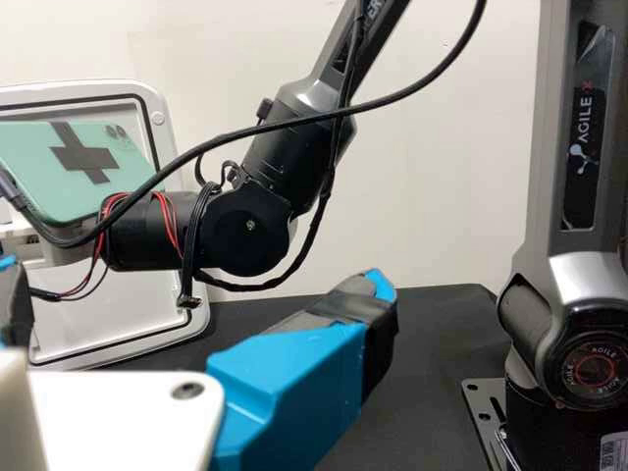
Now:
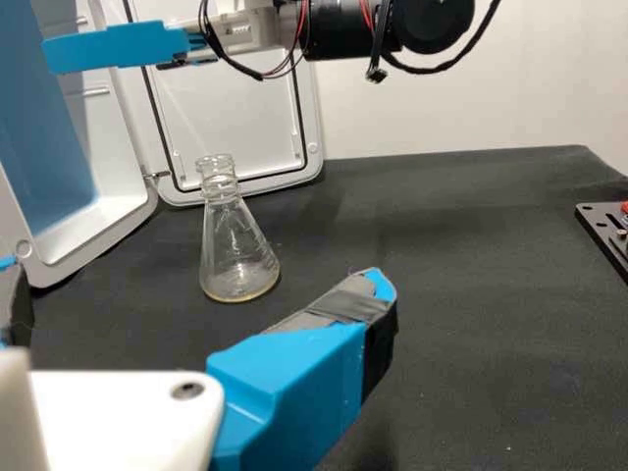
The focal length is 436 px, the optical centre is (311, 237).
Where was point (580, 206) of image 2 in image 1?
[464, 384]
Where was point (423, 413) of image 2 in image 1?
out of view
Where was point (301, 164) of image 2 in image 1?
[184, 320]
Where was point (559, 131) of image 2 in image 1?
[452, 271]
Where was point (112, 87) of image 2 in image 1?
out of view
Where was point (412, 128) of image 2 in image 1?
[310, 268]
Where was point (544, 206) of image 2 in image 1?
[431, 379]
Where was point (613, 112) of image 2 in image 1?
[500, 252]
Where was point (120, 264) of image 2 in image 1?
out of view
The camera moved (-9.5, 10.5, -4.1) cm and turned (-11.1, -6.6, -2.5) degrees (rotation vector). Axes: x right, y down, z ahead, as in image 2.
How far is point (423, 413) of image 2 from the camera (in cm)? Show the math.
Same point in image 1: out of view, so can't triangulate
Depth by eye ≈ 27.8 cm
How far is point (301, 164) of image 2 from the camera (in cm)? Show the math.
Same point in image 1: (184, 320)
Lens distortion: small
With the camera's turn undone = (184, 320) rotated by (11.1, 6.6, 2.5) degrees = (237, 229)
Parallax in y = 229 − 164 = 65 px
Pixels from centre = 229 − 237 = -8 px
Depth = (focal length × move down − pixels from centre × move ahead) ÷ parallax = (436 × 10.5 − (-8) × (-4.1)) ÷ 65 = (4578 − 32.8) ÷ 65 = 4545.2 ÷ 65 = 69.9 cm
